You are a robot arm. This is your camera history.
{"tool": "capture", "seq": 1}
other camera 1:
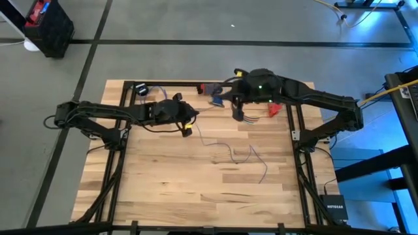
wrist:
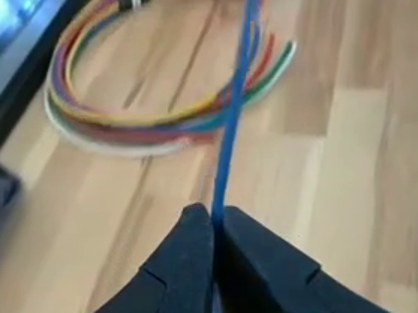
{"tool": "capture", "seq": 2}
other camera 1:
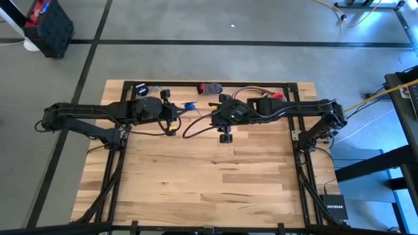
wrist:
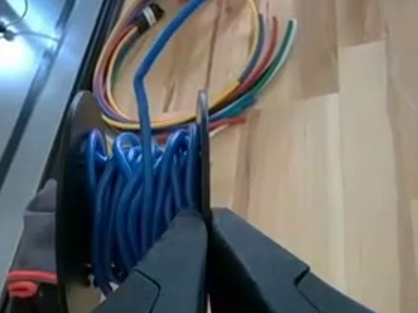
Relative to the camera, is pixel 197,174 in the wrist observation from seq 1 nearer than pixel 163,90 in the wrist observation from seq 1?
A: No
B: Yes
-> B
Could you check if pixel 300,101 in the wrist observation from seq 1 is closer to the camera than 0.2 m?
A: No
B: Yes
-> A
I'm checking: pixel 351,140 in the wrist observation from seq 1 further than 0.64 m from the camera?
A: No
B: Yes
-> A
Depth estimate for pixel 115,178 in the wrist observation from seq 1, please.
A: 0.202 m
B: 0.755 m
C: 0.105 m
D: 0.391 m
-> D
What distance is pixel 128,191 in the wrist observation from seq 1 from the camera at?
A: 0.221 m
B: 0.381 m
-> B
